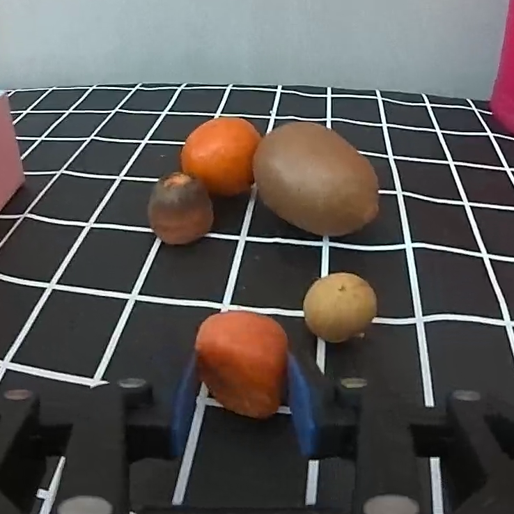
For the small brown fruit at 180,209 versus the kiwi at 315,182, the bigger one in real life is the kiwi.
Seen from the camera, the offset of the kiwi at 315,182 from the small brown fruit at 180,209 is 6 centimeters to the right, 1 centimeter up and 1 centimeter back.
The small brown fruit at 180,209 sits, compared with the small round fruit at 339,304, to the left in the photo.
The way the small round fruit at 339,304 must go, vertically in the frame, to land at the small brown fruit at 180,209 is up.
